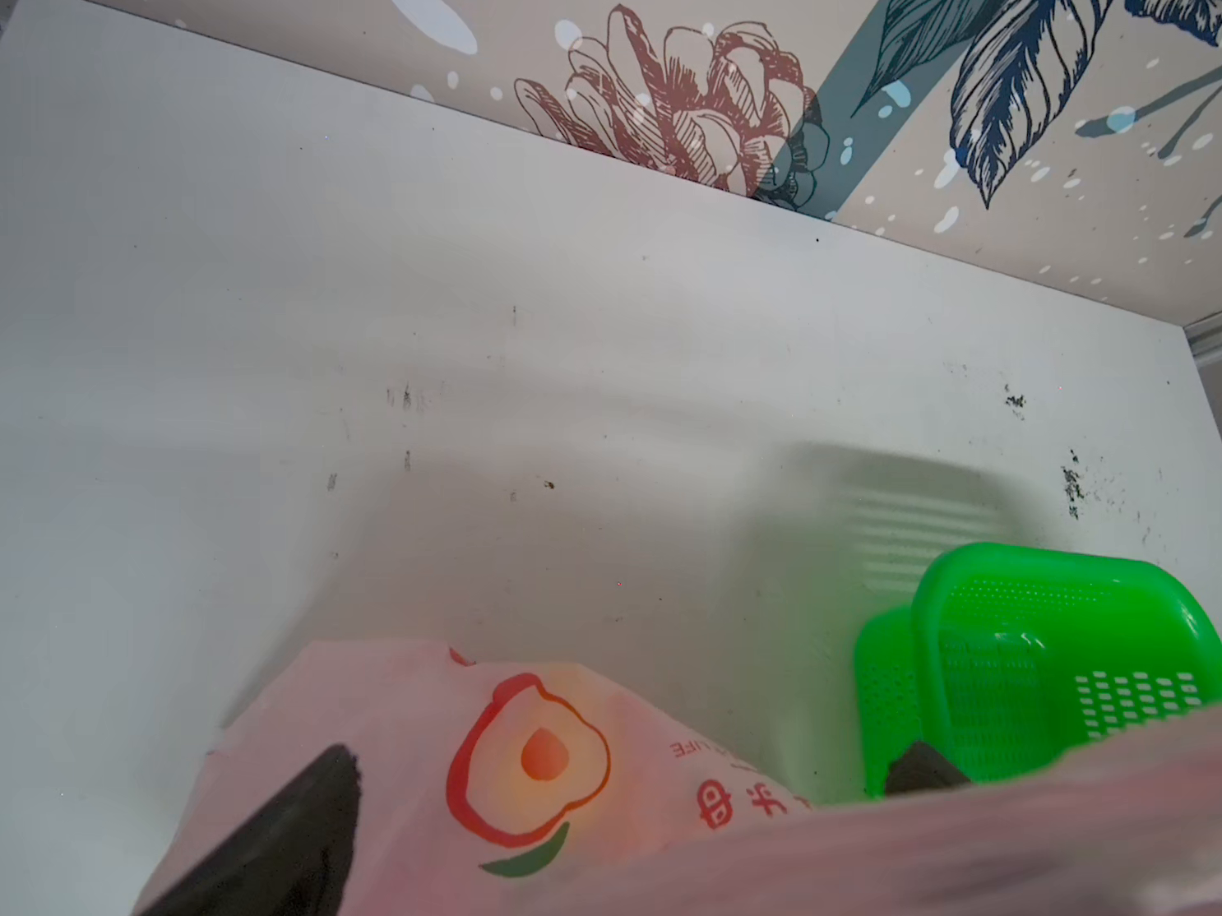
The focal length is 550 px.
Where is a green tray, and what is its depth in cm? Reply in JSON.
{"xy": [1042, 652], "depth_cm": 44.1}
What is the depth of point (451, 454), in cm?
33.3
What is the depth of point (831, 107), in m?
0.436
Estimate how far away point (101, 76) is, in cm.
32.6
